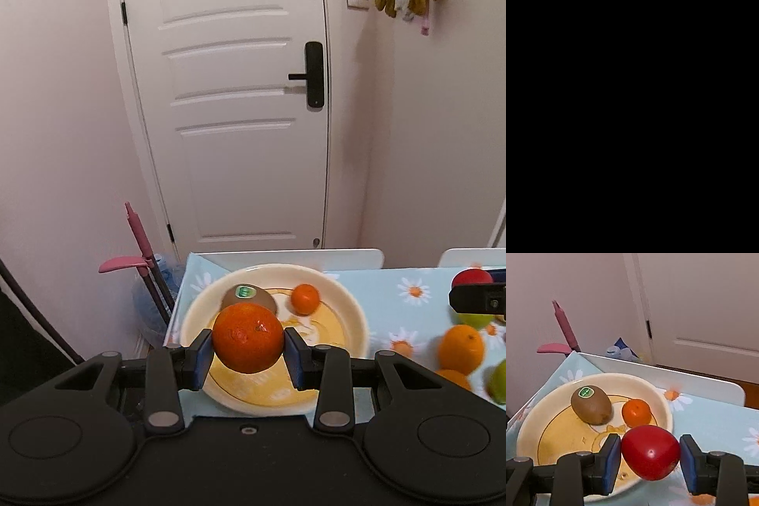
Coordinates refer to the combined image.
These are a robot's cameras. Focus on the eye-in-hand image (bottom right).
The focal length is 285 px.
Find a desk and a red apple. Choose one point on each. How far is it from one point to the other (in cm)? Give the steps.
Desk: pixel (720, 421), depth ≈ 35.7 cm
Red apple: pixel (651, 452), depth ≈ 12.8 cm
Offset across the image ≈ 9.7 cm
Depth offset = 35.7 − 12.8 = 22.9 cm
Distance = √(offset across the image² + depth offset²) = √(9.7² + 22.9²) = 24.9 cm
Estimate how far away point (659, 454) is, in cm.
12.8
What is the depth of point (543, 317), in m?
0.957
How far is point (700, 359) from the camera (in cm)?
151.4
